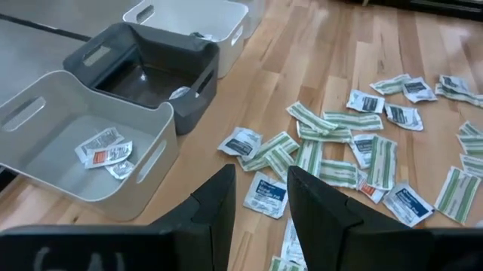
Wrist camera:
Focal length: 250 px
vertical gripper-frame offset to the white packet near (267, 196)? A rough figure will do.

5 inches down

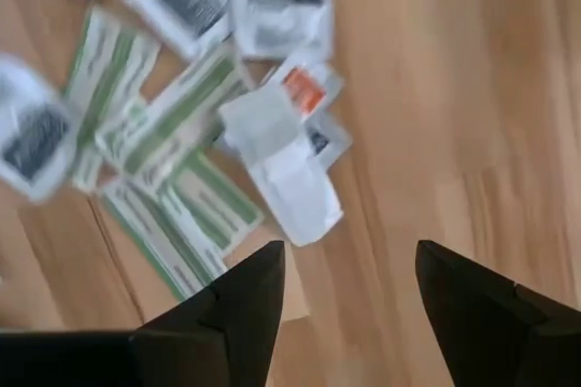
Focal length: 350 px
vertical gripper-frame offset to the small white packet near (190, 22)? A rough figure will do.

3 inches up

